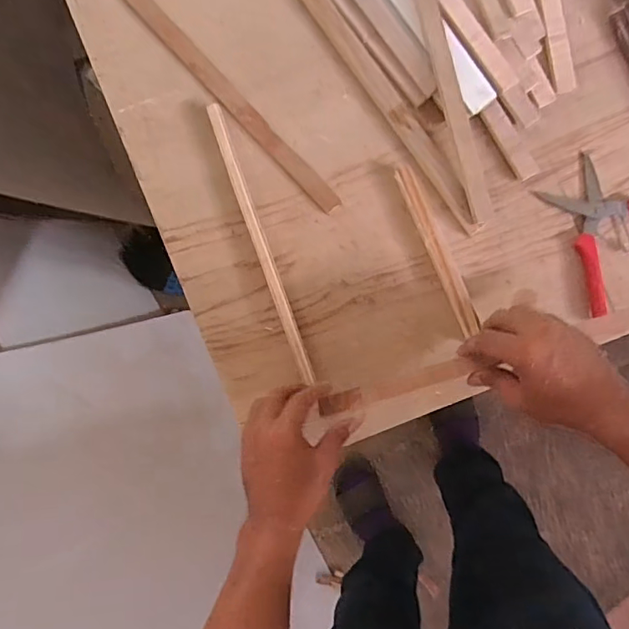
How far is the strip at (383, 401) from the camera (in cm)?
54.0
